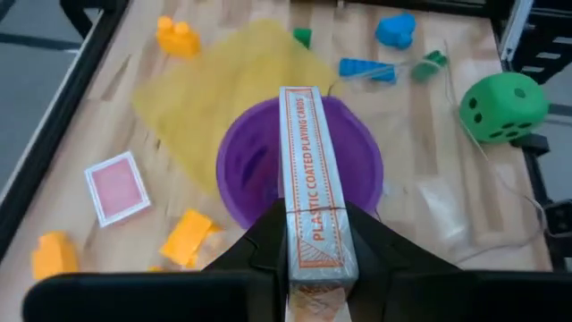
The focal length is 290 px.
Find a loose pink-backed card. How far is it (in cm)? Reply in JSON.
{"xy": [116, 186], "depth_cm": 39.7}
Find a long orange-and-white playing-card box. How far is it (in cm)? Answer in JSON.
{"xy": [308, 180], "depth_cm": 9.8}
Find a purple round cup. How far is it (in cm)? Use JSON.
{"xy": [258, 170], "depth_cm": 38.8}
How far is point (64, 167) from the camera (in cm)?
42.2
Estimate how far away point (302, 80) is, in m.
0.503
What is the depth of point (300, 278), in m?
0.076
